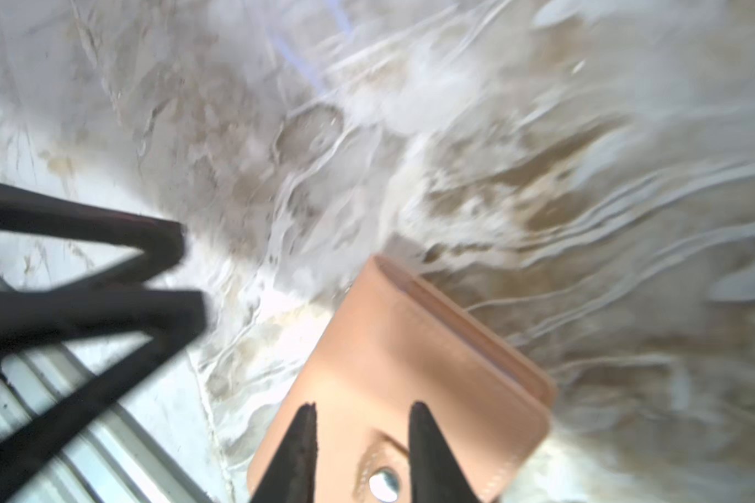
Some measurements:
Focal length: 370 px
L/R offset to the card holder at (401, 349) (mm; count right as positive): +14
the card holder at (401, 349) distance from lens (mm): 124
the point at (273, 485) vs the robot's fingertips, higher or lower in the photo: lower
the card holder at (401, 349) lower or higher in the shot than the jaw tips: higher
